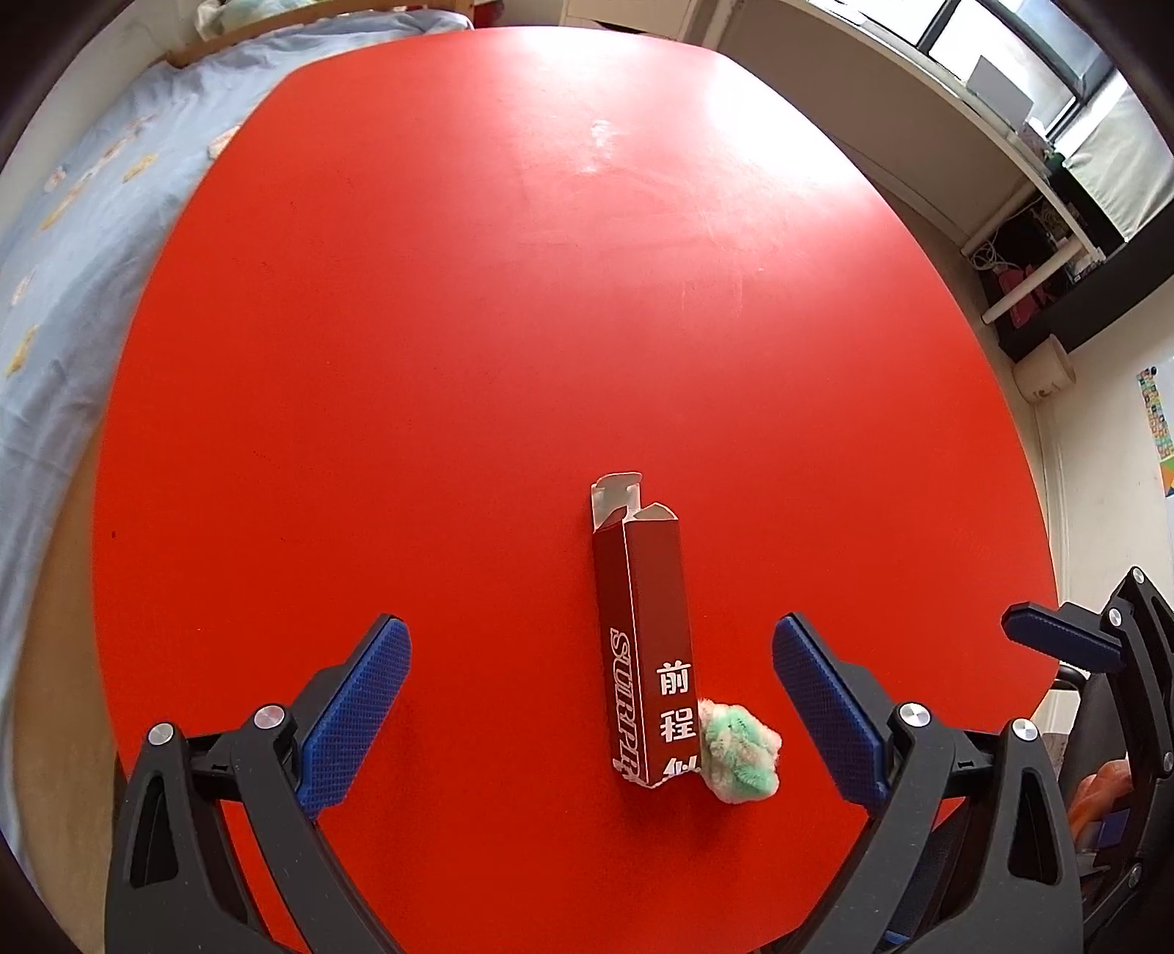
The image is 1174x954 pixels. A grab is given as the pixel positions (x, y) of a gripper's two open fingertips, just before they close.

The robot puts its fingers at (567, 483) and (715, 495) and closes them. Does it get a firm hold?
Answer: No

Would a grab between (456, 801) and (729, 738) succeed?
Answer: No

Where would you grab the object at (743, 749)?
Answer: [[569, 658], [712, 638]]

